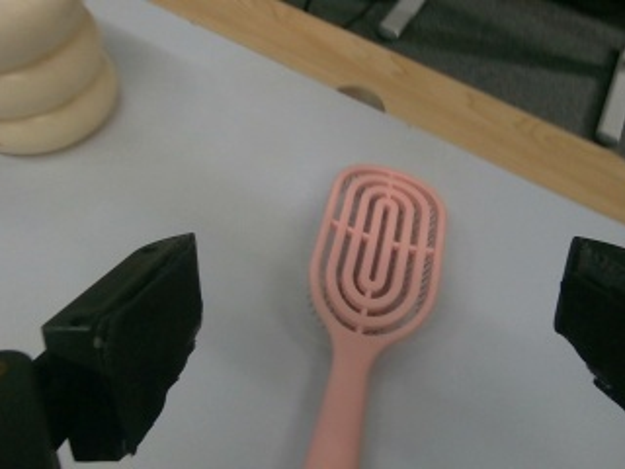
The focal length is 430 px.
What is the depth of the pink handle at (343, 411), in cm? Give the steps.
Actual size ≈ 2.0 cm
Edge pixels: (322, 407), (362, 416)
Apparent size = √((362 - 322)² + (416 - 407)²) = 41 px
Depth = focal length · actual size / apparent size = 430 · 2.0 / 41 = 21.0 cm
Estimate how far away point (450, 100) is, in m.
0.387
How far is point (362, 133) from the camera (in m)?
0.326
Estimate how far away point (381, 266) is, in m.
0.238
